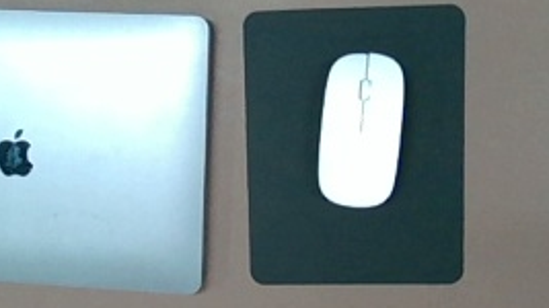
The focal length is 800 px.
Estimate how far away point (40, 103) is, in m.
0.612
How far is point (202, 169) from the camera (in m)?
0.609
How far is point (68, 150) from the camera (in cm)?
61.5
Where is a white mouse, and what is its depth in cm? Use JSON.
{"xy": [367, 87], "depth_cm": 58.2}
